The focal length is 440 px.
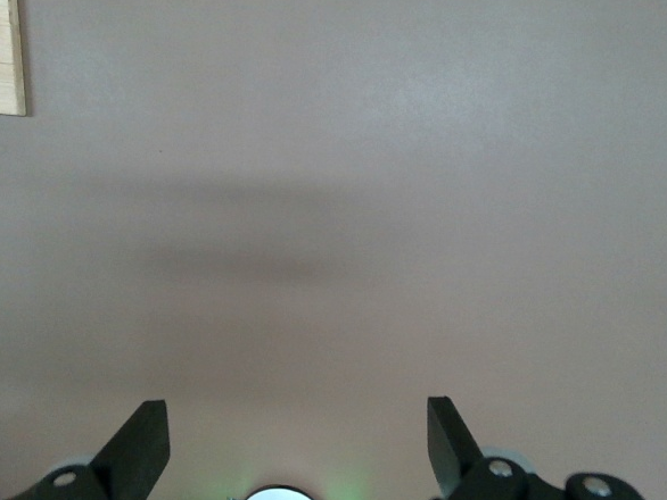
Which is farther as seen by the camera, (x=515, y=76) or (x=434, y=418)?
(x=515, y=76)

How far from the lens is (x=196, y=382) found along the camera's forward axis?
0.669m

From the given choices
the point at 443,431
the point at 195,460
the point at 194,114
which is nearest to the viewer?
the point at 443,431

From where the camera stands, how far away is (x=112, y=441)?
121 millimetres

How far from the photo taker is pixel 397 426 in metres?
0.667

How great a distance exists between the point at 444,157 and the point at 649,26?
274mm

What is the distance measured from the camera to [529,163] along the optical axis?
56.0 centimetres

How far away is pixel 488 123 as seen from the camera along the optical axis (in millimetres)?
551

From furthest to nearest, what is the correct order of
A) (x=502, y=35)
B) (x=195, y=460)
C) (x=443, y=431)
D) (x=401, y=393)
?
1. (x=195, y=460)
2. (x=401, y=393)
3. (x=502, y=35)
4. (x=443, y=431)

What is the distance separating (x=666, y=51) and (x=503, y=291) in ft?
1.133

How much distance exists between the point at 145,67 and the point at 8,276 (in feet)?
1.228

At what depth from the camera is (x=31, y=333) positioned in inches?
26.16

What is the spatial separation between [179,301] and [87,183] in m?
0.207

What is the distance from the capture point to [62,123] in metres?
0.583

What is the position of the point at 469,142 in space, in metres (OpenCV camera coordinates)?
(0.173, -0.137, 0.559)

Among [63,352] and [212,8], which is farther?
[63,352]

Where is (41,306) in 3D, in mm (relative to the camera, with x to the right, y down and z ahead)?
(-438, 84, 652)

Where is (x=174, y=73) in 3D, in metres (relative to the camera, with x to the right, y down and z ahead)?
(-0.204, -0.228, 0.559)

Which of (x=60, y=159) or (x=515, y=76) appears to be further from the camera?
(x=60, y=159)

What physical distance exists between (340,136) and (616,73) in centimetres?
34.1

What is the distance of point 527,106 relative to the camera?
54.3 cm

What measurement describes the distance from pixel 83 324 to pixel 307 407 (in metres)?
0.360

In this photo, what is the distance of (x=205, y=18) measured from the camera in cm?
54.0
